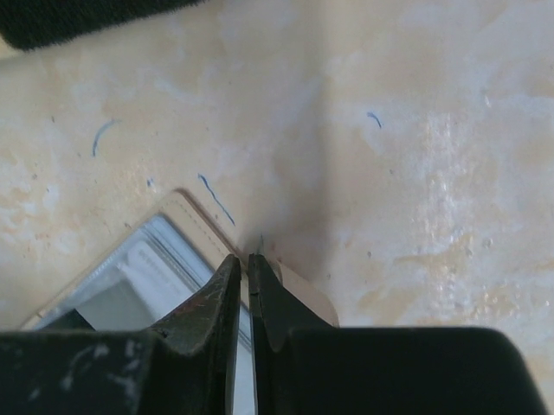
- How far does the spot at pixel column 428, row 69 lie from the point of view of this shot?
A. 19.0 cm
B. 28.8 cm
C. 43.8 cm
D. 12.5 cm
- D. 12.5 cm
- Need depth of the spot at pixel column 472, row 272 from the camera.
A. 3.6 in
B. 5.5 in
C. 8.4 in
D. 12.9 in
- B. 5.5 in
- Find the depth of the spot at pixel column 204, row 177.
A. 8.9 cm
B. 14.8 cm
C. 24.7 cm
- B. 14.8 cm
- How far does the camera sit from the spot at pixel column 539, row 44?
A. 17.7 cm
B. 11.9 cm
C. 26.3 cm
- B. 11.9 cm
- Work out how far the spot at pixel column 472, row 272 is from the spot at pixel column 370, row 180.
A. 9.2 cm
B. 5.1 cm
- B. 5.1 cm
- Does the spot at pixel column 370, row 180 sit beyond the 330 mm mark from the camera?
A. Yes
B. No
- B. No
